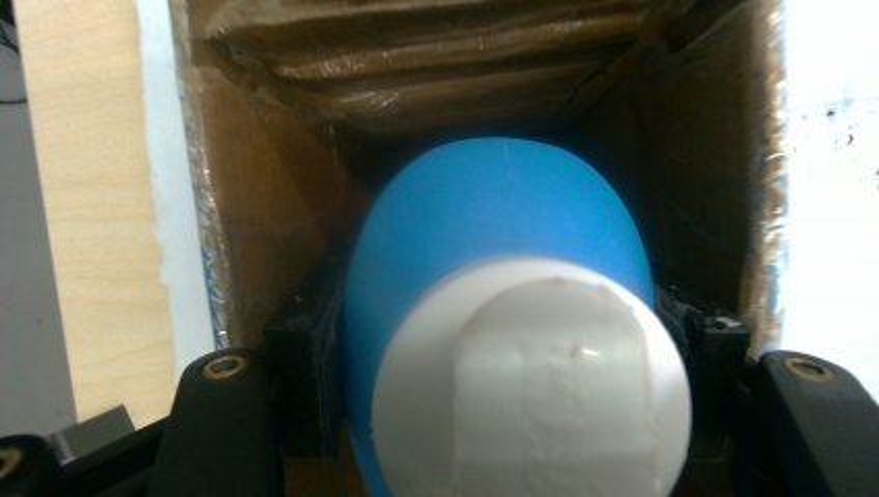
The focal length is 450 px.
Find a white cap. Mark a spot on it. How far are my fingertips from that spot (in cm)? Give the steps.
Where the fingertips would meet: pixel (478, 278), depth ≈ 11.4 cm
White cap: pixel (531, 398), depth ≈ 5.6 cm
Forward = object depth - fingertip depth = 5.6 - 11.4 = -5.8 cm
Right of the fingertips ≈ 0.2 cm
Down from the fingertips ≈ 1.1 cm
Distance = sqrt(forward^2 + right^2 + down^2) = sqrt((-5.8)^2 + 0.2^2 + 1.1^2) = 5.9 cm
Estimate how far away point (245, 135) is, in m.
0.098
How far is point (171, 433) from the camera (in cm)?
5.8
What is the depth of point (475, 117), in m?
0.167
